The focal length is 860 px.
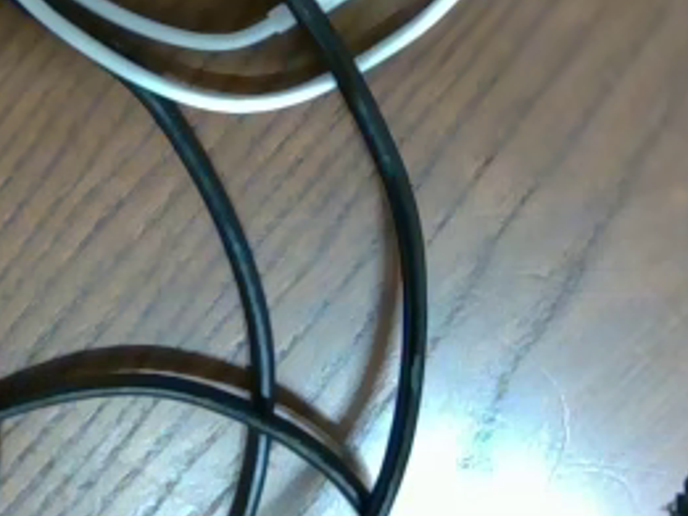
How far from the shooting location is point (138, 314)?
0.16 metres

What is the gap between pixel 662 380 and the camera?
0.605ft

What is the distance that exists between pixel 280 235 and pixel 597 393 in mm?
73

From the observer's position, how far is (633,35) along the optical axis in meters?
0.17

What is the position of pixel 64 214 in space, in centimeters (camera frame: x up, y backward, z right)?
(0.8, -15.5, -5.2)

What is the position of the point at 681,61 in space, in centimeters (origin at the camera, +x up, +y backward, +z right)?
(3.7, -16.8, 6.3)

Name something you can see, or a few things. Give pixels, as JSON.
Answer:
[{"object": "white cord", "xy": [193, 38]}]

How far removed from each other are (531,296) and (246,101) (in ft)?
0.23

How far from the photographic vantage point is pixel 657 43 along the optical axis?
166 millimetres

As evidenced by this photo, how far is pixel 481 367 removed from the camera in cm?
17.7

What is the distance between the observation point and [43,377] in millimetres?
162

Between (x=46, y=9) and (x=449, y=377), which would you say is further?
(x=449, y=377)

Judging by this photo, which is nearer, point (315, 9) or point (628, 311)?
point (315, 9)

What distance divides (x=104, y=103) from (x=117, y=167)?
12 mm

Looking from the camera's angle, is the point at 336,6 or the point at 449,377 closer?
the point at 336,6

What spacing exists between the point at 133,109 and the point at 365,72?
0.04 meters

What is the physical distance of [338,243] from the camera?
0.17 metres

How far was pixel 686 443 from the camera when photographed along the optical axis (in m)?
0.19
